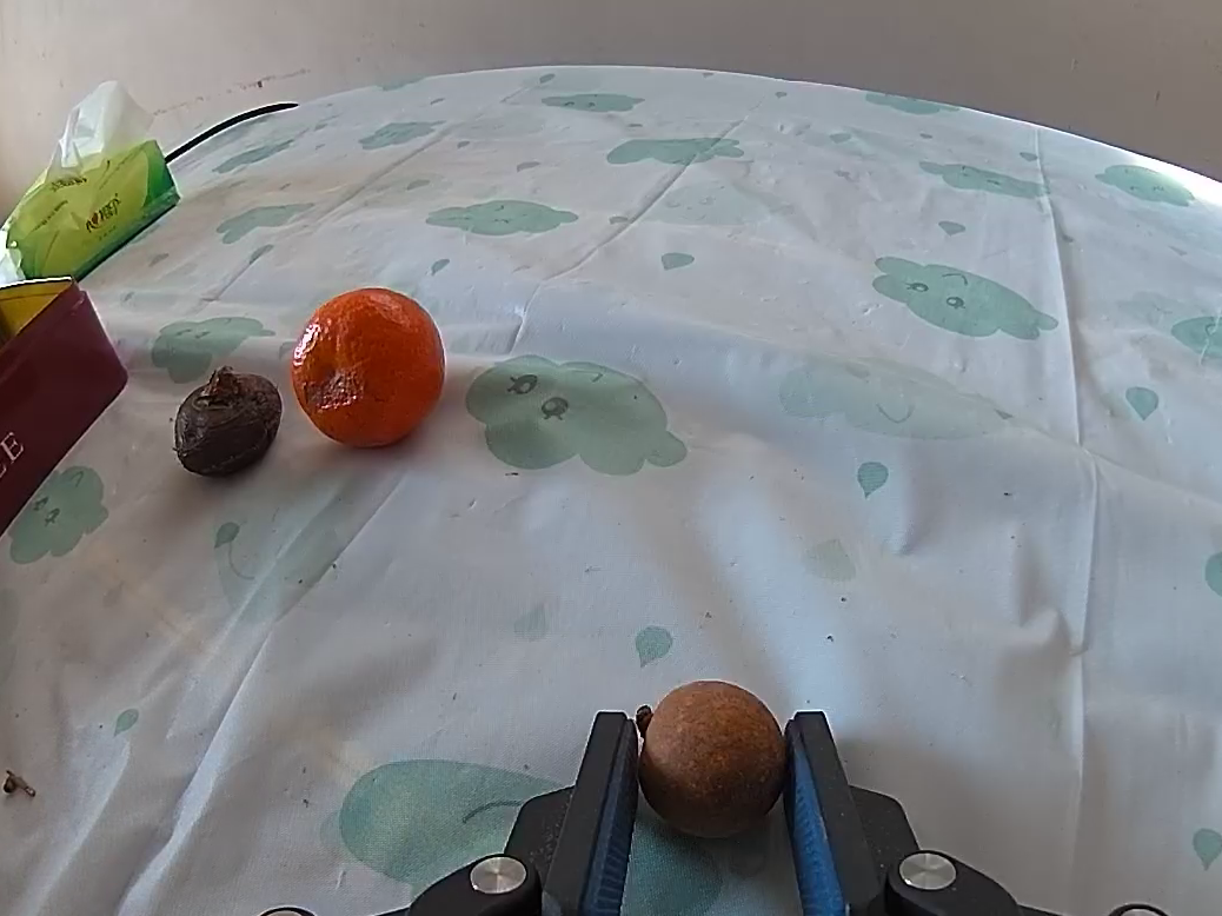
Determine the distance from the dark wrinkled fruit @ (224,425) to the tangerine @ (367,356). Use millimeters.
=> Around 54 millimeters.
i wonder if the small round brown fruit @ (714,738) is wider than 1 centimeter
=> Yes.
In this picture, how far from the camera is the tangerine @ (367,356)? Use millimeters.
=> Around 162 millimeters.
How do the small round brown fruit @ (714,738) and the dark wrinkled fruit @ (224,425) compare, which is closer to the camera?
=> The small round brown fruit.
